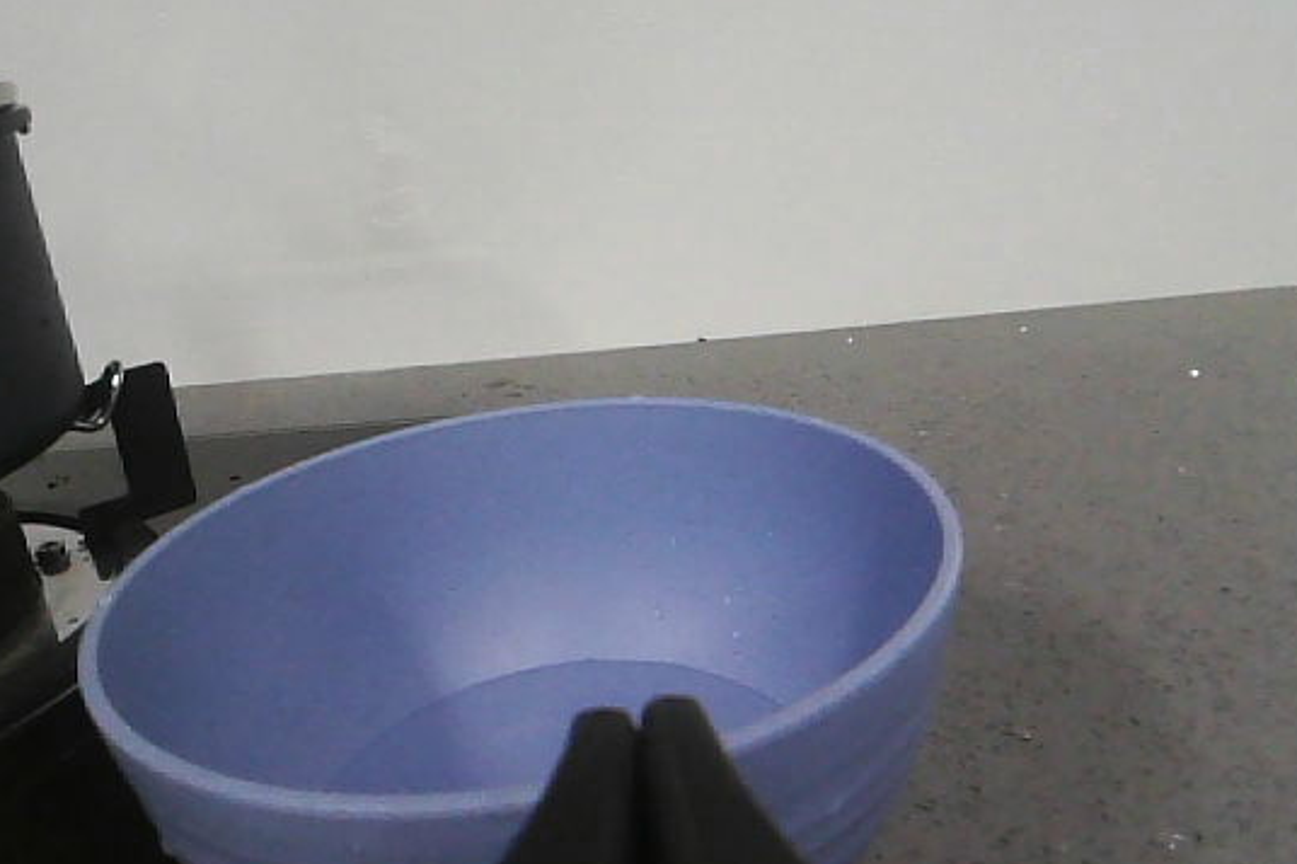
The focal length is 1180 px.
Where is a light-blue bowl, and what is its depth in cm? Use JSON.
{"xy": [528, 666], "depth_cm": 28.1}
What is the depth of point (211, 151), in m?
0.55
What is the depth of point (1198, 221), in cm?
58.8
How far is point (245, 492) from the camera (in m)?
0.25
